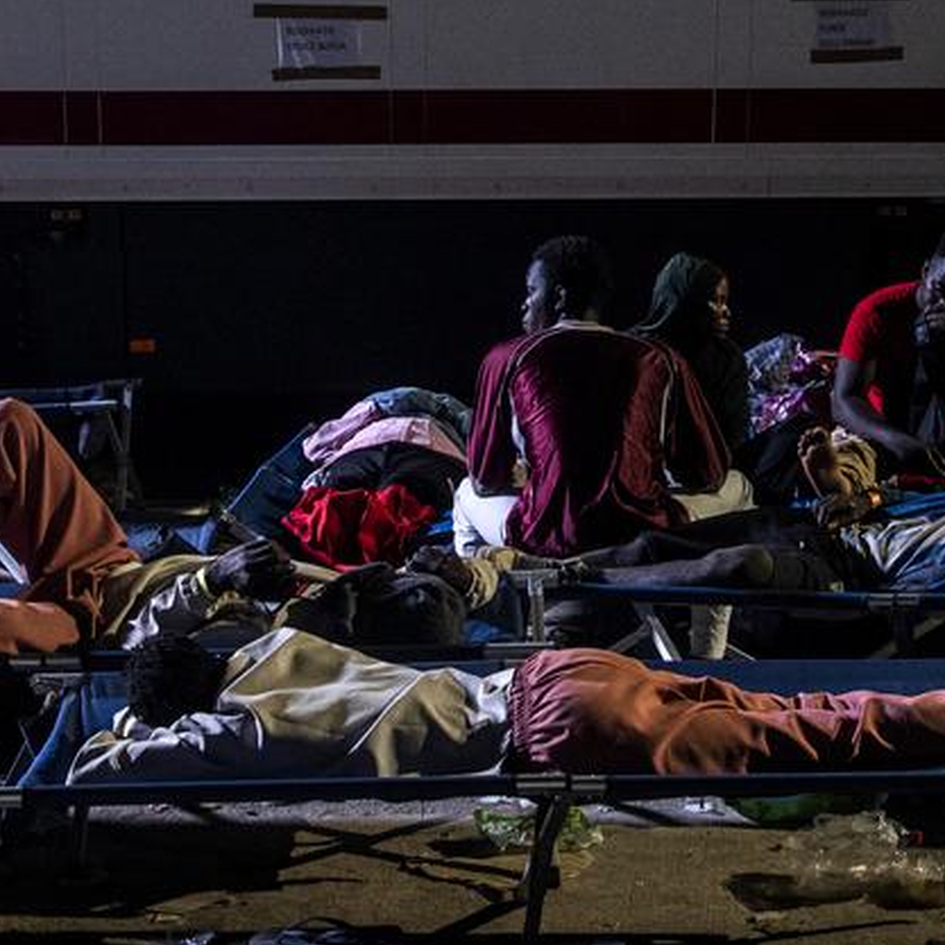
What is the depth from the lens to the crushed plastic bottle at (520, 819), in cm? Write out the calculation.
Edges: (473, 825), (600, 826)
True size across the view ~ 28.6 cm
Size in the image = sqrt((600 - 473)**2 + (826 - 825)**2) = 127 px
Focal length ~ 1820 px
Distance from the camera = focal length * true size / size in the image = 1820 * 28.6 / 127 = 409.9 cm
